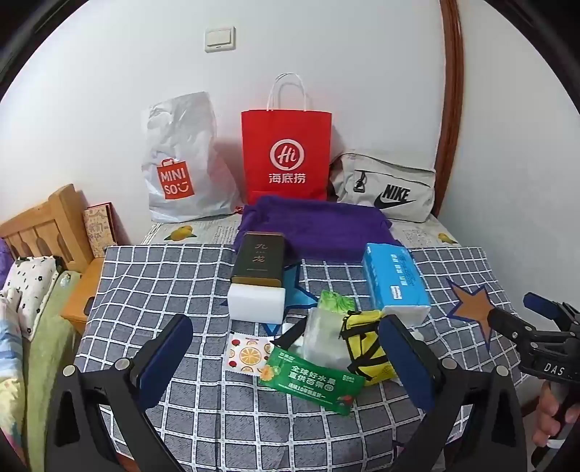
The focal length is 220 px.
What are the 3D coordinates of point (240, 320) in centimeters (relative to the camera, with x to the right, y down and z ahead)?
(-7.1, 10.6, 33.0)

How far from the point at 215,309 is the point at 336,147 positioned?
595mm

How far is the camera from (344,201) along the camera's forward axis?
61.5 cm

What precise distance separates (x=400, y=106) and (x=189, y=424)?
0.941 metres

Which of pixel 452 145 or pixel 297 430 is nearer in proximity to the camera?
pixel 297 430

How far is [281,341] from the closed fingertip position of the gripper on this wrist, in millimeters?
174

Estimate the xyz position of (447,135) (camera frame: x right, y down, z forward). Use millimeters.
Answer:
(600, -437, 583)

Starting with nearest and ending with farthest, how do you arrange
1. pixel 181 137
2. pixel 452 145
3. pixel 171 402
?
pixel 171 402 < pixel 181 137 < pixel 452 145

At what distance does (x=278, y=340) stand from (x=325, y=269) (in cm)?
18.8

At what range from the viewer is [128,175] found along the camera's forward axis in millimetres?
607

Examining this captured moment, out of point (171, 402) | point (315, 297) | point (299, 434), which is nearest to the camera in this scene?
point (299, 434)

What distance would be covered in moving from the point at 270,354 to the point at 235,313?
0.275ft

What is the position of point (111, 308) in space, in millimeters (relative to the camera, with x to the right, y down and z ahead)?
(-322, 104, 308)

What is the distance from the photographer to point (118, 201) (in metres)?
0.653

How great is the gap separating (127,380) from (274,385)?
23.2 cm

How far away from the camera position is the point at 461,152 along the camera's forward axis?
1.858ft

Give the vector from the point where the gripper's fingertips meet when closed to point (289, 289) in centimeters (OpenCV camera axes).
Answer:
(0.6, 3.0, 25.5)

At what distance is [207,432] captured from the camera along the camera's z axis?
0.619 feet

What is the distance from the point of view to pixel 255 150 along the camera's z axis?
524 mm

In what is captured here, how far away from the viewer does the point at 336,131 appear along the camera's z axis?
616 millimetres

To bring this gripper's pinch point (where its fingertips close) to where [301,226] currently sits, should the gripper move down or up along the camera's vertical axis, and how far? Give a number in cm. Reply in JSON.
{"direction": "up", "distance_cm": 9.8}

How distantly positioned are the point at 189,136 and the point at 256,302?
1.260 feet

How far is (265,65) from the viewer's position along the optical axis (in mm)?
473

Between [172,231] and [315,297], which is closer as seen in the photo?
[315,297]

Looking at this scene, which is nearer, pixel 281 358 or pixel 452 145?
pixel 281 358

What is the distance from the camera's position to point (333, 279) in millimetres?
408

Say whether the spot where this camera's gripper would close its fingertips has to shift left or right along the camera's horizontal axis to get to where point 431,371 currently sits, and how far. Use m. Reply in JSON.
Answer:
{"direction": "right", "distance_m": 0.052}
